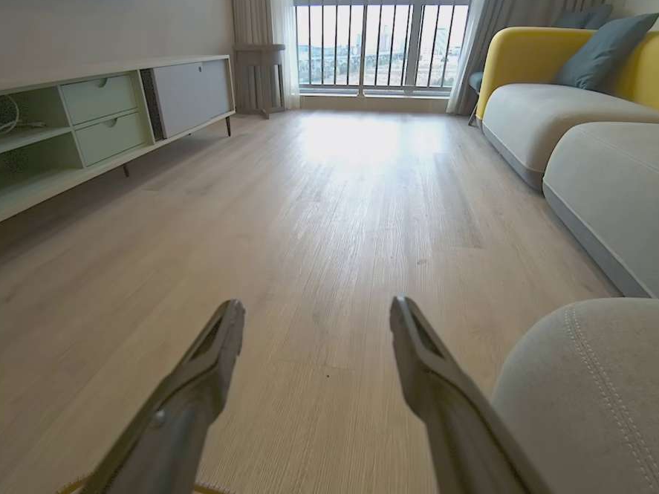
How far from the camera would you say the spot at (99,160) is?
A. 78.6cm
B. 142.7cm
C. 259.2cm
B

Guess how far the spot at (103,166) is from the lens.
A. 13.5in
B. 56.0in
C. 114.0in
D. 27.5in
B

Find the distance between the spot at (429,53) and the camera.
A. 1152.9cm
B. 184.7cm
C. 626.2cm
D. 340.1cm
D

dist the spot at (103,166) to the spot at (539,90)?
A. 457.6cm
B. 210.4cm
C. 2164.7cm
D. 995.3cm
B

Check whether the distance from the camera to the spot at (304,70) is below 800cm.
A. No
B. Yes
B

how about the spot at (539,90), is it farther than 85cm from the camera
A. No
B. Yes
B

